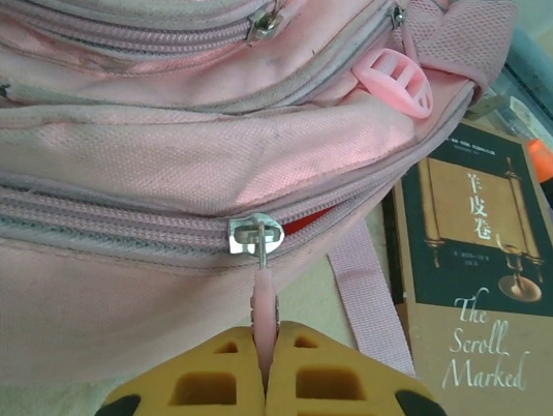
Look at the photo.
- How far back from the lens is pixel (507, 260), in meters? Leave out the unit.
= 0.279
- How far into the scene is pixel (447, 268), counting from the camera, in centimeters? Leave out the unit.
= 25.4
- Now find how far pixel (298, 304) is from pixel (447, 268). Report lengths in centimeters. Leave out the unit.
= 10.4
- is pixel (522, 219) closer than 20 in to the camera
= yes
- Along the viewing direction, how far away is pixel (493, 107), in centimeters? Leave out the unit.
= 34.1
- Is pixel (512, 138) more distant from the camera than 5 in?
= yes
